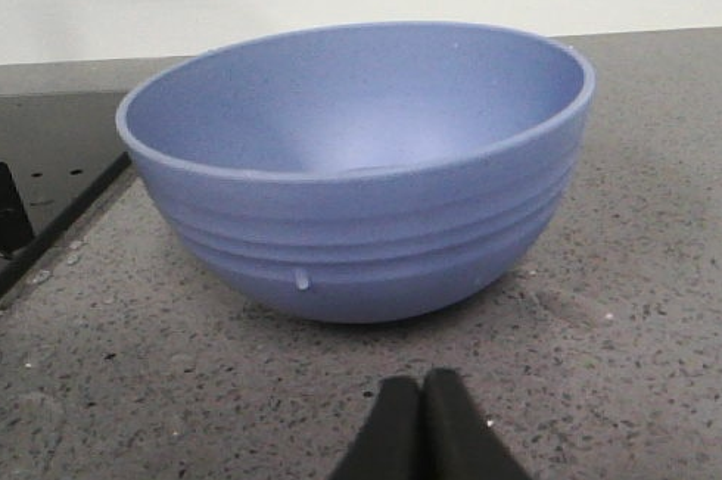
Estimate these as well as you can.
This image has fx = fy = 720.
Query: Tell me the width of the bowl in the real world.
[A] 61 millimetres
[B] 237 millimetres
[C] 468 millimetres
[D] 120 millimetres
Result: D
